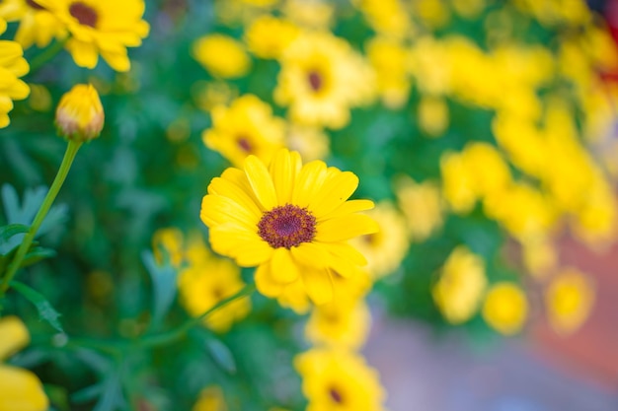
So how far away from us is the flower disc florets at (287,227) in this picture?
A. 6 in
B. 10 in
-> B
Find the depth of the serrated leaf at (160,285).
A. 73 in
B. 23 in
C. 41 in
D. 13 in
-> D
